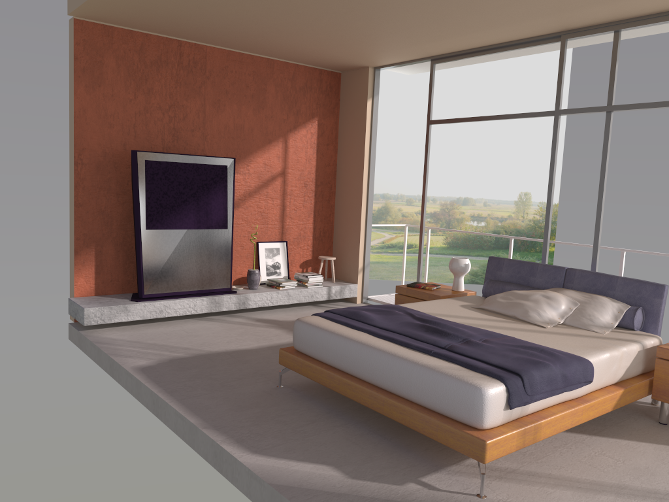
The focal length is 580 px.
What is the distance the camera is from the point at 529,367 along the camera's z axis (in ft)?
11.0

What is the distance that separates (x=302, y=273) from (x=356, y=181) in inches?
57.2

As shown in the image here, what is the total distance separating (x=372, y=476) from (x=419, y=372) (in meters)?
0.64

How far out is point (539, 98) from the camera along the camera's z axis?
24.0m

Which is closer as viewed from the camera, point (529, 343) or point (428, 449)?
point (428, 449)

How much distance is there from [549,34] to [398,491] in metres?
4.62

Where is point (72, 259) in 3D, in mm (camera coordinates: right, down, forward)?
(-2786, 94, 6169)

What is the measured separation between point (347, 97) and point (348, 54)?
1.01 metres

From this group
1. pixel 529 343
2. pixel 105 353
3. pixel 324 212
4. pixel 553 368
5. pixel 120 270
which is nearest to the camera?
pixel 553 368

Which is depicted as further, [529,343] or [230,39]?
[230,39]

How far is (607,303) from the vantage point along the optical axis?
4.62m

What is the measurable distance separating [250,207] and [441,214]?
1817 centimetres

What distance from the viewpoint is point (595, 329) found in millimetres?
4443

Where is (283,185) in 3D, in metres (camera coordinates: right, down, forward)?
(-0.68, -0.87, 7.65)

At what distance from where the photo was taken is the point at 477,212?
80.7 feet

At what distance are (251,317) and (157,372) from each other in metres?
2.17

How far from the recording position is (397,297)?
614 centimetres

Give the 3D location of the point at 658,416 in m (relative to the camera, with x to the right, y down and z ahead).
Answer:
(2.41, 1.23, 4.31)

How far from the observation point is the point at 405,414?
3.45 metres

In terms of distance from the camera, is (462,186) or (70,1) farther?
(462,186)

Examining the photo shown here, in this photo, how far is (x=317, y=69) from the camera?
25.5 ft

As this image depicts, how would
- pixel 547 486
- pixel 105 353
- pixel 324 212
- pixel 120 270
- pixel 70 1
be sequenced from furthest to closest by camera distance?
pixel 324 212
pixel 120 270
pixel 70 1
pixel 105 353
pixel 547 486

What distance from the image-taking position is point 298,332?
4.39m
